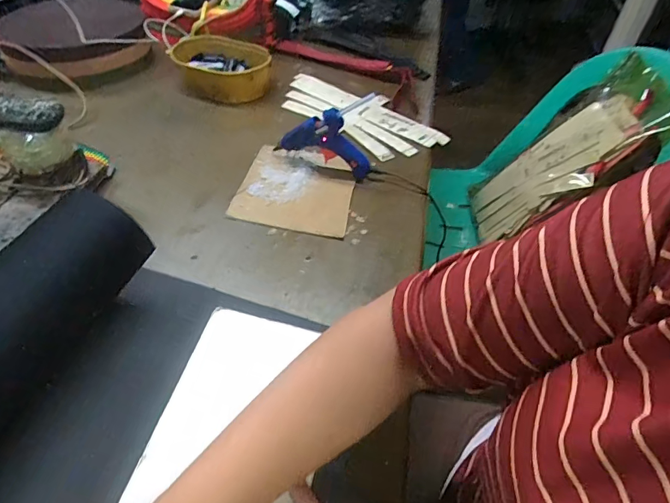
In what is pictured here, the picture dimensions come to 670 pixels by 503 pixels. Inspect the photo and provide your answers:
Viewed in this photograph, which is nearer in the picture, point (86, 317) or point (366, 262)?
point (86, 317)

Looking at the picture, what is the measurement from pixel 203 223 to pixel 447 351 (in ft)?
1.203

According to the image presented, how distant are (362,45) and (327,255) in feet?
2.284

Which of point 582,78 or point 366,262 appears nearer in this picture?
point 366,262

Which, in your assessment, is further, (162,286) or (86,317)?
(162,286)

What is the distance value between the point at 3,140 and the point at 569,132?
95.4 cm

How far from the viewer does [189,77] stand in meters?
0.737

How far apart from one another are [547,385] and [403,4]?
935 mm

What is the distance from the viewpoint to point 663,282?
0.690ft

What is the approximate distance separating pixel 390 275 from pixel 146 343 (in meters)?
0.282

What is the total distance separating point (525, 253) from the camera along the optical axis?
26.9cm

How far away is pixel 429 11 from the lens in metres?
1.027

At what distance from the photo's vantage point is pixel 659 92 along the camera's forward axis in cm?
77.5

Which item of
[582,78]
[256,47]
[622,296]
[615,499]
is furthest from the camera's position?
[582,78]

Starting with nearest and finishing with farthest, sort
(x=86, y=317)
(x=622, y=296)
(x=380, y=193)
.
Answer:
(x=622, y=296) < (x=86, y=317) < (x=380, y=193)

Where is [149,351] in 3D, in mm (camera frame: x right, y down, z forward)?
(-194, 104, 435)

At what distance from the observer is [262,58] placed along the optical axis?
79.8 cm

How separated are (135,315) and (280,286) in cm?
15.8

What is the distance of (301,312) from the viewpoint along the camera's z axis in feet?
1.531

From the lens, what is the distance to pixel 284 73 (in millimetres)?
949

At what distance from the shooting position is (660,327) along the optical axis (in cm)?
20.5

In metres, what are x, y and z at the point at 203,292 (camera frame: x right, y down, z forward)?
(-0.147, 0.046, 0.473)

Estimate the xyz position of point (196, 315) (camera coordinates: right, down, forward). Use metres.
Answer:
(-0.151, 0.069, 0.458)
